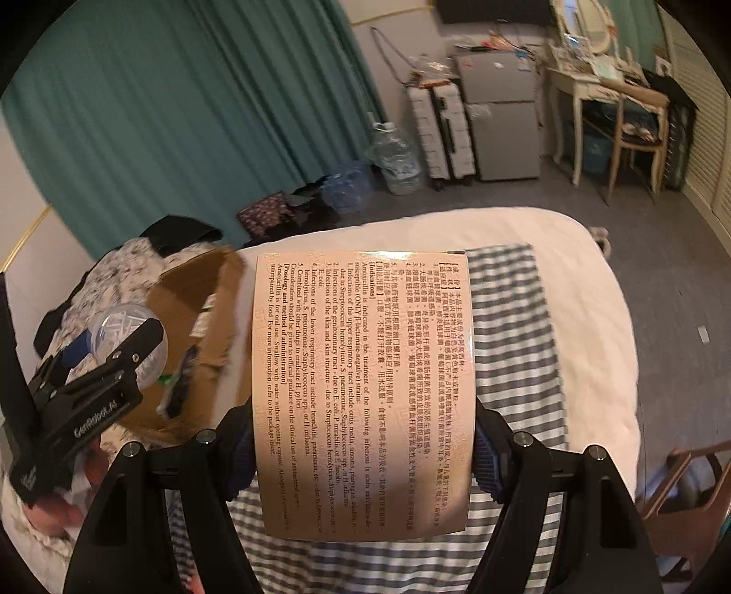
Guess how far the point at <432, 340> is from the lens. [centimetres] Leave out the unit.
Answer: 9.3
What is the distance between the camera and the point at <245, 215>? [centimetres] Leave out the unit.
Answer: 172.9
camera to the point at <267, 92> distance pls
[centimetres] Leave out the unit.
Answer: 151.8
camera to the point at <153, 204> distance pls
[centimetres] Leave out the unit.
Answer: 104.0
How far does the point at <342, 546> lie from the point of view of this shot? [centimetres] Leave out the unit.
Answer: 21.7
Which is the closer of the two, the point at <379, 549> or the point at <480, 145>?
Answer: point at <379, 549>
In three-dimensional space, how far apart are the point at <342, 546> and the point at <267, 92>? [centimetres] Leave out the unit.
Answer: 233.0
